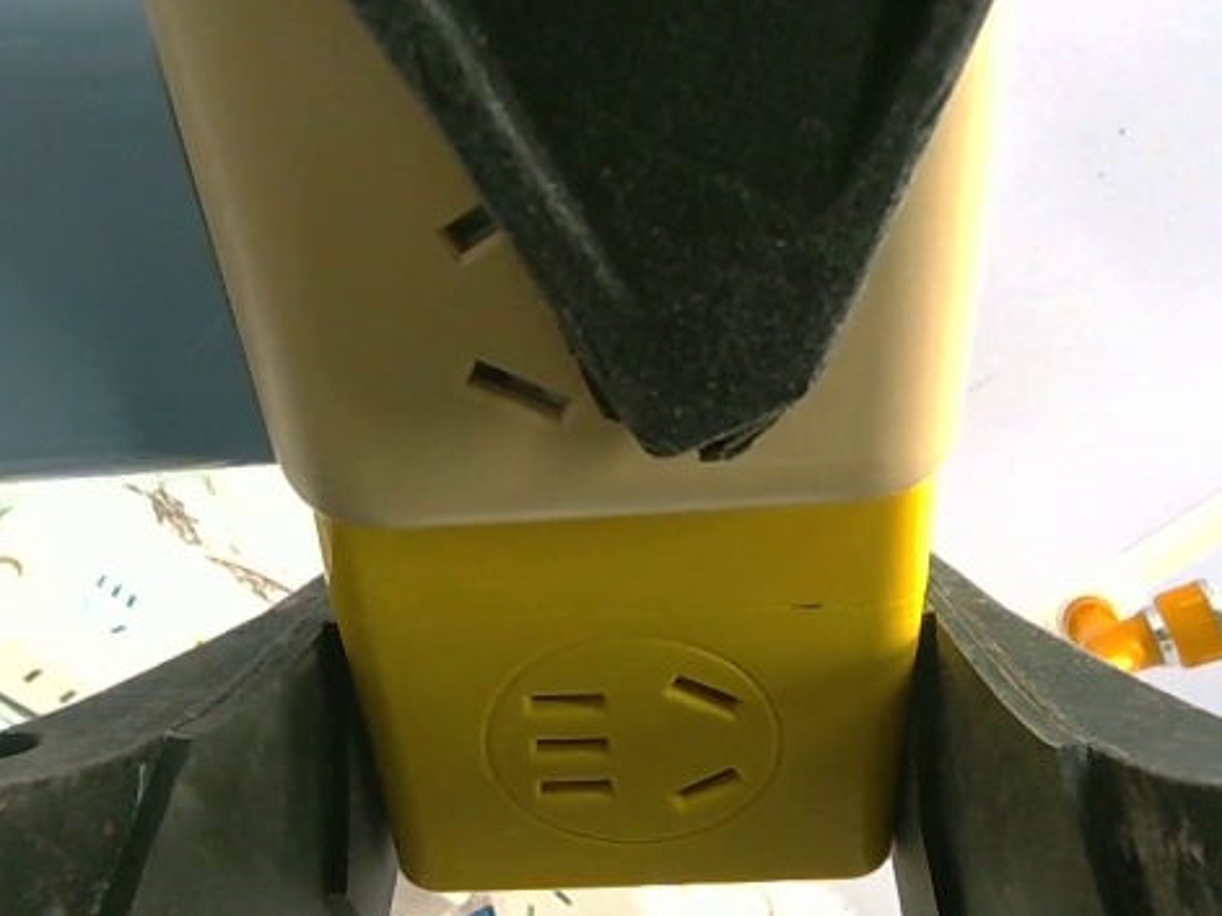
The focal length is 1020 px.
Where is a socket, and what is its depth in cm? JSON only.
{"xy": [626, 738], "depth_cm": 10.2}
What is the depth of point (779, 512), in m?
0.090
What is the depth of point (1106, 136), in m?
0.628
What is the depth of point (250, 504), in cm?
49.8
